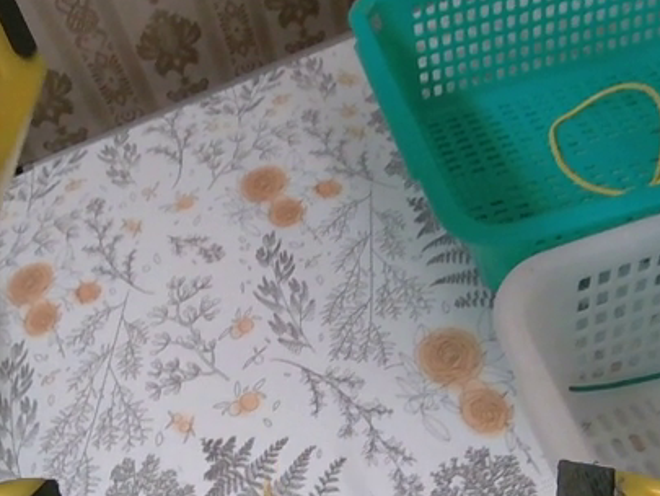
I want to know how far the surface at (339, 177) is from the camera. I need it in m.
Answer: 0.514 m
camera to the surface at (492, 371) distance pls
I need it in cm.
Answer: 38.8 cm
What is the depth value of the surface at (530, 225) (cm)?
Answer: 32.1 cm
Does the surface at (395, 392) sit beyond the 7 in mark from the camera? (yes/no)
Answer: Yes
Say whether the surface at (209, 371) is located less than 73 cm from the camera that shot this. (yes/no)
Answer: Yes
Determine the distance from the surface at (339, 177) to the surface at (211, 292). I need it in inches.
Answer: 5.5 in
